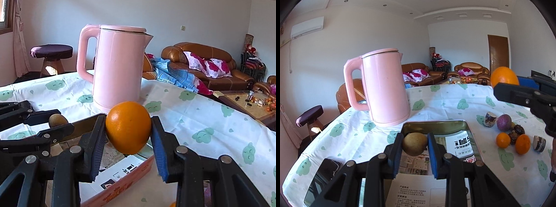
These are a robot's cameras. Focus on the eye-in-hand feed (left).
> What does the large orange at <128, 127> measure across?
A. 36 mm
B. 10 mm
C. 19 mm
A. 36 mm
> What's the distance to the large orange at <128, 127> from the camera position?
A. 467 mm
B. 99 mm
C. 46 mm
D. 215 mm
B. 99 mm
